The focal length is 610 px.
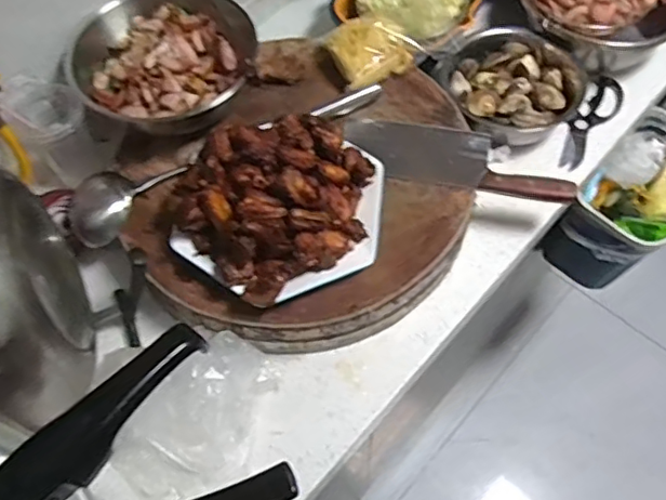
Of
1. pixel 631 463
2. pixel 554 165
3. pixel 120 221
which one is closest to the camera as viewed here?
pixel 120 221

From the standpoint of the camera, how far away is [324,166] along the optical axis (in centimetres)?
70.1

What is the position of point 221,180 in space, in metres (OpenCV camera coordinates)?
(-0.128, -0.080, 0.700)

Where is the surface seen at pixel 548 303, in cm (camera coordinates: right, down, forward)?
(55.9, 13.9, 160.1)

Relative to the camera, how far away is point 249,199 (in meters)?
0.664

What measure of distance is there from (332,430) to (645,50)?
28.89 inches

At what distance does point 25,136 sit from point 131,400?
1.560 ft

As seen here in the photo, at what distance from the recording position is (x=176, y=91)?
0.781m

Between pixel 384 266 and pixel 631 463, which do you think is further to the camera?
pixel 631 463

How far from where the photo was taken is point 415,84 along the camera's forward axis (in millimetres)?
868

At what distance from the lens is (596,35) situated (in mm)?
885

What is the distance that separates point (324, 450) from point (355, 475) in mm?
797

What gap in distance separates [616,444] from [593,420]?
7.2 cm

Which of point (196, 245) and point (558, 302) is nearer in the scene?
point (196, 245)

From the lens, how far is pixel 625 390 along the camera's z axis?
5.008ft

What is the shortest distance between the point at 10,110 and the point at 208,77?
0.255 metres

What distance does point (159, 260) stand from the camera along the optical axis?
28.99 inches

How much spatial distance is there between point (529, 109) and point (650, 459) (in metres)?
1.007

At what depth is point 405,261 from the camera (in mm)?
729

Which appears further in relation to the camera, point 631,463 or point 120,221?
point 631,463

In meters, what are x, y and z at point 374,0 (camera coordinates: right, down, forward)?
(0.063, -0.378, 0.928)

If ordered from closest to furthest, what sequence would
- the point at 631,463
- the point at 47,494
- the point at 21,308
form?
the point at 47,494, the point at 21,308, the point at 631,463

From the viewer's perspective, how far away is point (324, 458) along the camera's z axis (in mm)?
697
